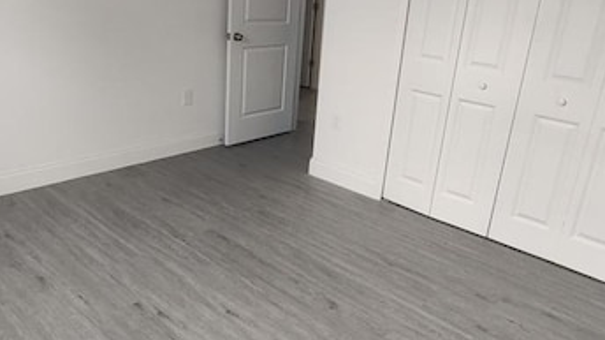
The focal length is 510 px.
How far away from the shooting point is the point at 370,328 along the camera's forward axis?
2.11 metres

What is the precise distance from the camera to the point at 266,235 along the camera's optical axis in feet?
9.21

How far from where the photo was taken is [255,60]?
4171 mm

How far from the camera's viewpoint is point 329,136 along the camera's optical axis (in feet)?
11.9

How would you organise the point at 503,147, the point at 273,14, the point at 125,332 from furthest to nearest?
the point at 273,14, the point at 503,147, the point at 125,332

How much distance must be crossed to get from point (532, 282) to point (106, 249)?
6.93 ft

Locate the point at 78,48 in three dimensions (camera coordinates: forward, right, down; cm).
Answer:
(315, -141, -76)

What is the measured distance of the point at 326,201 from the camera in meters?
3.33

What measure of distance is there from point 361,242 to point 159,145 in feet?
5.97

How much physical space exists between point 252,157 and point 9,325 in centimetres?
233

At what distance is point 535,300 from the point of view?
7.91 ft

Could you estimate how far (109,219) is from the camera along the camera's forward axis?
2837 mm

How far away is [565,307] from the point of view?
2378mm

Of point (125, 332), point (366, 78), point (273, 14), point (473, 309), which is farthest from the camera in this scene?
point (273, 14)

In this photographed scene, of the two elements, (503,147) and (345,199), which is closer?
(503,147)

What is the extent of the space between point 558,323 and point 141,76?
2.91 m

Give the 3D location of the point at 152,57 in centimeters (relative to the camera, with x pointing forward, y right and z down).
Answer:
(358, -107, -80)

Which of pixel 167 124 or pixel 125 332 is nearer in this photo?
pixel 125 332

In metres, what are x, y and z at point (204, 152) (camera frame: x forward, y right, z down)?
(4.06, -0.79, -0.14)

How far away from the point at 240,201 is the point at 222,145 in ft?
3.79

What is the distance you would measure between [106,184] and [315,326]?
1905 millimetres

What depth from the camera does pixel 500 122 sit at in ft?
9.21
